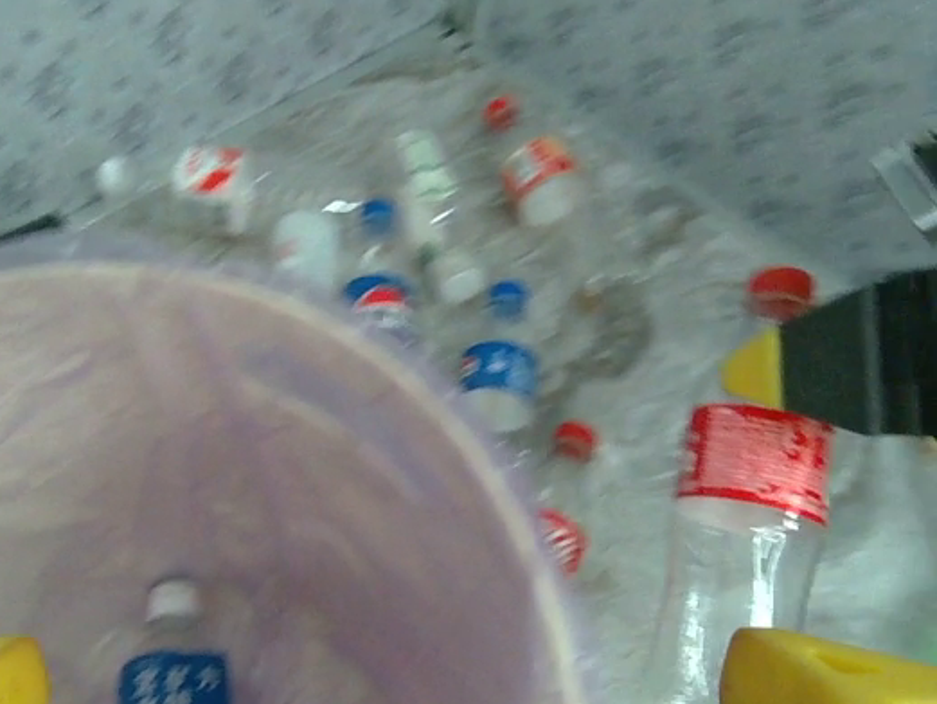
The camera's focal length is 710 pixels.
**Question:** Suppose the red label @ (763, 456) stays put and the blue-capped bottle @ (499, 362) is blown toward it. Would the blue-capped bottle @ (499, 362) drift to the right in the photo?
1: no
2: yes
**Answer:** 2: yes

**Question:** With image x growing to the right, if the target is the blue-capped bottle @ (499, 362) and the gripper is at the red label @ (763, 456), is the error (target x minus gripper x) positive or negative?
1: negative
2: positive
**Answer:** 1: negative

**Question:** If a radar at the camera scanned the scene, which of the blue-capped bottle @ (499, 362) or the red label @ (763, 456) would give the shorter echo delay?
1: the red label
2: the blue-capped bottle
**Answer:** 1: the red label

